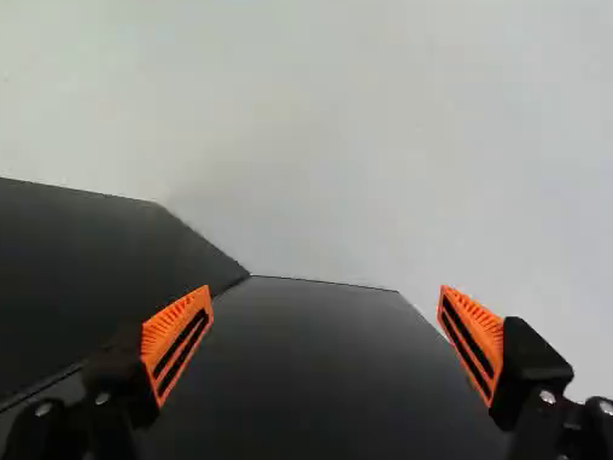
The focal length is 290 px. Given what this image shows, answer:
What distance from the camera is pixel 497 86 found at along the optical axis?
859 mm

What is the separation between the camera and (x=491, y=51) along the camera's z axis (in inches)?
33.91

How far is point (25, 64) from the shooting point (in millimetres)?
1026

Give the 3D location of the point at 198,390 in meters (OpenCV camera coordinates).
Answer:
(-0.099, 0.148, 0.271)

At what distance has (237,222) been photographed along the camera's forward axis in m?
0.942

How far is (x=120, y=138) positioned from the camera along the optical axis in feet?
3.233

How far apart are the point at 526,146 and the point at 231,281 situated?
0.962 metres

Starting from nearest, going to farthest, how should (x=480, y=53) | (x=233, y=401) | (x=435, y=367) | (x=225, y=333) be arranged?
1. (x=233, y=401)
2. (x=435, y=367)
3. (x=225, y=333)
4. (x=480, y=53)

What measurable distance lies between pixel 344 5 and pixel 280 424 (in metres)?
1.115

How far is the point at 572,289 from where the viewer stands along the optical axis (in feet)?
2.733

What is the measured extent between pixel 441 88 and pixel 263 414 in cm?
98.2

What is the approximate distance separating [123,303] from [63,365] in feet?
0.479

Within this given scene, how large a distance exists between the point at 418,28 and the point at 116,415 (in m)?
1.130

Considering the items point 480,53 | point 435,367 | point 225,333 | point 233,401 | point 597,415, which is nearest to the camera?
point 597,415

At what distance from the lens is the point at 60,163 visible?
100.8cm

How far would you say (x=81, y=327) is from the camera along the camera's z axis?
35.2cm

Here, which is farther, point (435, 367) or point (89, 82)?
point (89, 82)

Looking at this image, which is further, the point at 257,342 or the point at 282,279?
the point at 282,279

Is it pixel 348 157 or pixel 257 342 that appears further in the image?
pixel 348 157

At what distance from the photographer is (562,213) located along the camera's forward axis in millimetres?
838

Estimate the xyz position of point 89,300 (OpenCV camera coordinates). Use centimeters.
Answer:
(-28.9, 9.4, 40.1)

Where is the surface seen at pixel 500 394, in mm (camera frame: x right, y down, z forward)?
(79, 67, 113)

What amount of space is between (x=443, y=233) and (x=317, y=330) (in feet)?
1.967
